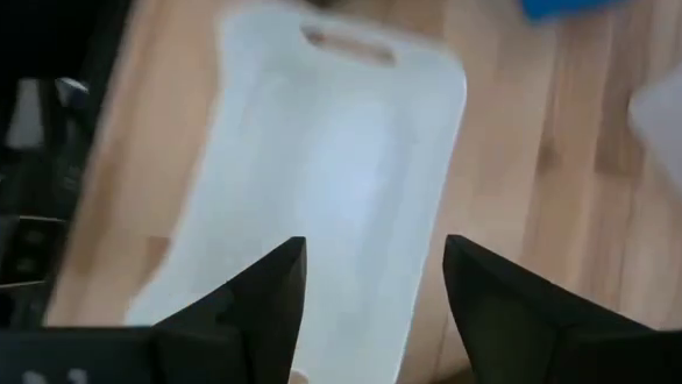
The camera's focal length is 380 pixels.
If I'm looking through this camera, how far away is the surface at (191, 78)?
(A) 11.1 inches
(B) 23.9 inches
A
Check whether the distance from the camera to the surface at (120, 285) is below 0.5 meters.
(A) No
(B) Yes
B
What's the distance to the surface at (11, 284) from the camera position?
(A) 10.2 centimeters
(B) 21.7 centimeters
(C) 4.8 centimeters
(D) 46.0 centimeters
B
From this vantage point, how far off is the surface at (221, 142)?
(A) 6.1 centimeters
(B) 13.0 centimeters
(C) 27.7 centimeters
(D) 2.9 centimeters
C
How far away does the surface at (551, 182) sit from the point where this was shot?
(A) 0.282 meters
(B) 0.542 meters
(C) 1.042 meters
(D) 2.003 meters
A
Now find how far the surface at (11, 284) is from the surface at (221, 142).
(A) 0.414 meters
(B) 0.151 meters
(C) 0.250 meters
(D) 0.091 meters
B
